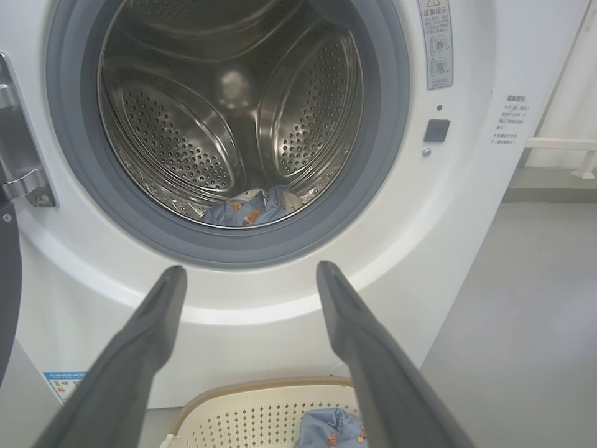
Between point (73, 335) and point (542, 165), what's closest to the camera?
It looks like point (73, 335) is nearer.
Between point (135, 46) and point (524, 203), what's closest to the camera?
It looks like point (135, 46) is nearer.
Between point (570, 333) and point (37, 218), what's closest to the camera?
It looks like point (37, 218) is nearer.
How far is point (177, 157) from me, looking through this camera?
636 mm or so.
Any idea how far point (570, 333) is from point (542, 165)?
Around 1215 mm, point to point.
